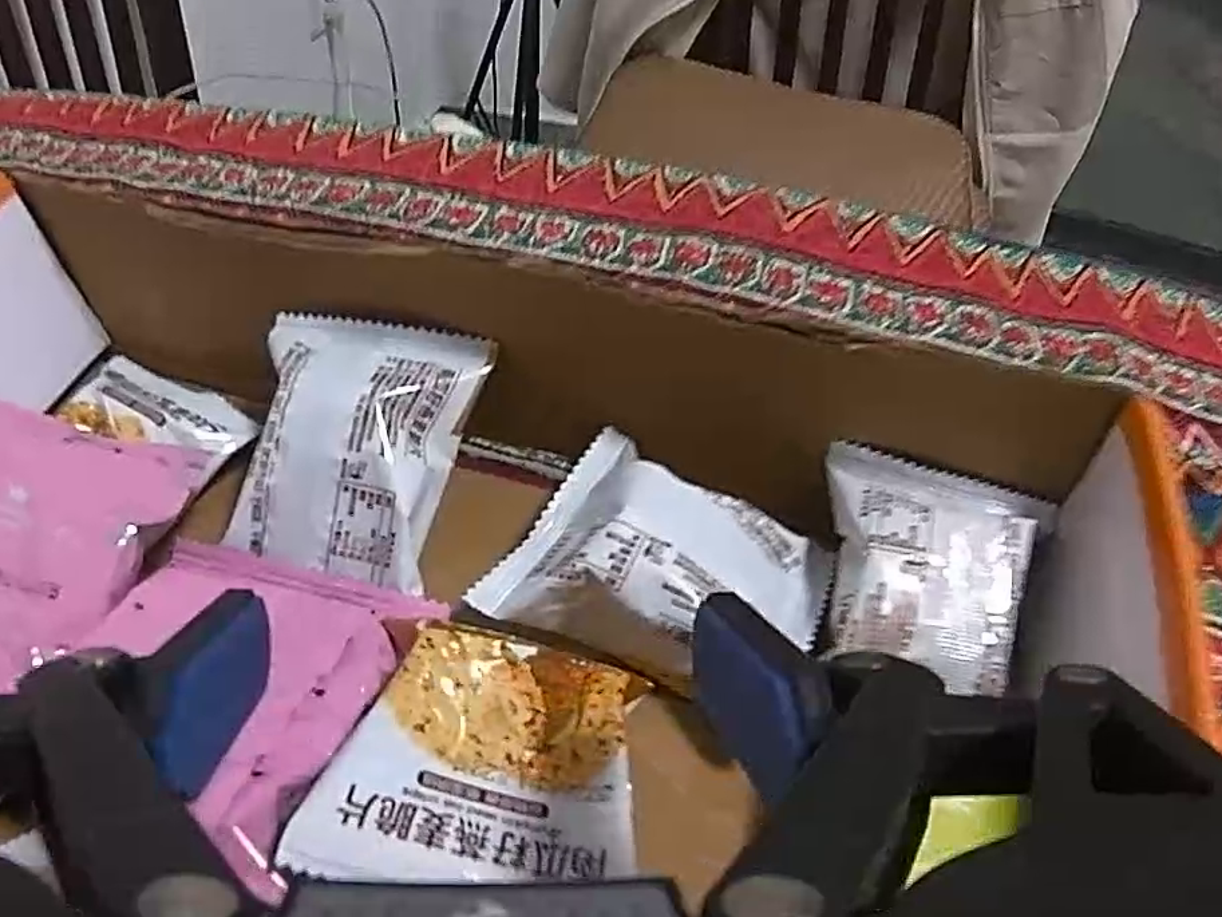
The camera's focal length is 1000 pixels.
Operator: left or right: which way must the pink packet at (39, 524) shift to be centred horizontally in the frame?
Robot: Right
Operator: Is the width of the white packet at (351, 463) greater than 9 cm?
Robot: No
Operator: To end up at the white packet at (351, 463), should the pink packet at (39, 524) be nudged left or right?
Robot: Right
